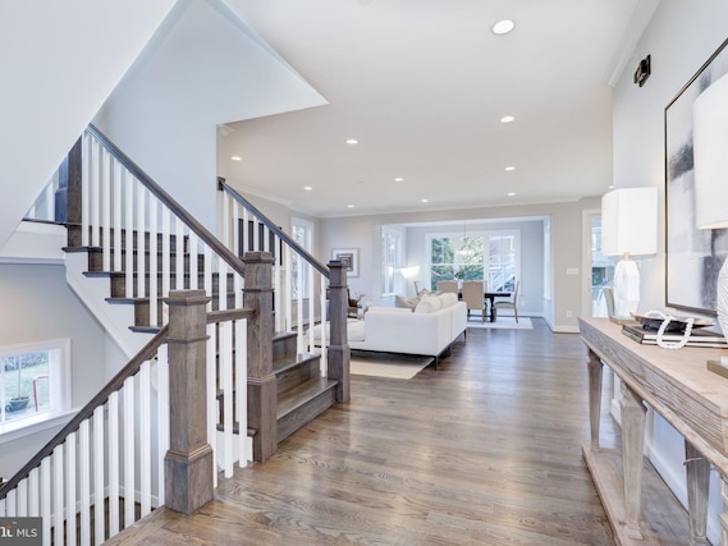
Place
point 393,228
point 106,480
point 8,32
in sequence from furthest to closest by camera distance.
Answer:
point 393,228
point 106,480
point 8,32

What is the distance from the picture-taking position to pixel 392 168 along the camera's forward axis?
5.41 metres

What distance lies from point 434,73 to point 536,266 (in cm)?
826

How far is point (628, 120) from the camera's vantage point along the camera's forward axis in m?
2.66

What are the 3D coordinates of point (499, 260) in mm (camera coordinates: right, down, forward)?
(3598, -338, 10176)

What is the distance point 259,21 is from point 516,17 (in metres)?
1.54

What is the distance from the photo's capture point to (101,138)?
2.92 meters

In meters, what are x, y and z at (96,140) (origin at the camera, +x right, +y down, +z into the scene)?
(-2.07, -1.03, 2.98)

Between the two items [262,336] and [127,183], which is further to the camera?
[127,183]

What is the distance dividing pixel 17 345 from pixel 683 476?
478 centimetres

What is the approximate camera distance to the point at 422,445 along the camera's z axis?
2.49 m

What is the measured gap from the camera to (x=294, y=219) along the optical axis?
8.51 meters

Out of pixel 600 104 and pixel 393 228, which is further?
pixel 393 228

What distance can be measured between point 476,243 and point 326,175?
5.82m

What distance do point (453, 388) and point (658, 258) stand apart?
2.18 metres

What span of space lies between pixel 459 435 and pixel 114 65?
2945mm

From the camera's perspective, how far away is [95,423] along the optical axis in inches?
80.1

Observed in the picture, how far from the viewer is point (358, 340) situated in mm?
5066

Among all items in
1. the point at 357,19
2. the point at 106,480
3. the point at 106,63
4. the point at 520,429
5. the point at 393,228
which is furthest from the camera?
the point at 393,228

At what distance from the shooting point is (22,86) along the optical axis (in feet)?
5.62

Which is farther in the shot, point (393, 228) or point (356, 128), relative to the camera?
point (393, 228)

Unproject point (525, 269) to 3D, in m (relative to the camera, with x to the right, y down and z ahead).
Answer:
(4.22, -0.10, 10.05)

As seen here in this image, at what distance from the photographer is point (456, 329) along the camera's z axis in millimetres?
5704
